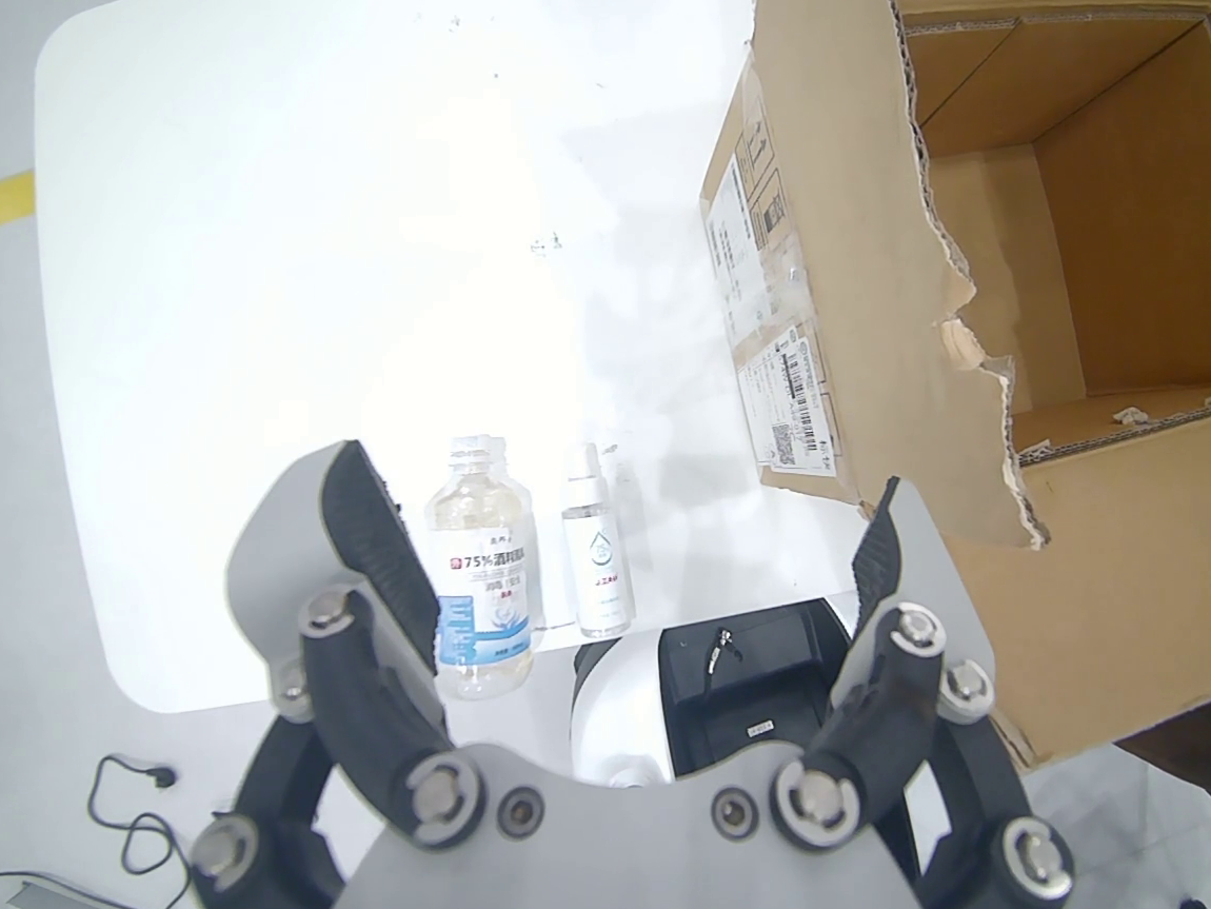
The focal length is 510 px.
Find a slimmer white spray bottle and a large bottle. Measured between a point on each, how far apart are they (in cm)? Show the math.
Slimmer white spray bottle: pixel (597, 567), depth ~ 36.0 cm
Large bottle: pixel (476, 516), depth ~ 34.2 cm
Offset in the image plane ~ 9.0 cm
Depth offset = 36.0 - 34.2 = 1.8 cm
Distance = sqrt(offset in the image plane**2 + depth offset**2) = sqrt(9.0**2 + 1.8**2) = 9.2 cm
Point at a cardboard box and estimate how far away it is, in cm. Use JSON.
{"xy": [1094, 226], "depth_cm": 36.9}
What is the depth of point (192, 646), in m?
0.381
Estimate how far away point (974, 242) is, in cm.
40.4
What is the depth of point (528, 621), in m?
0.360
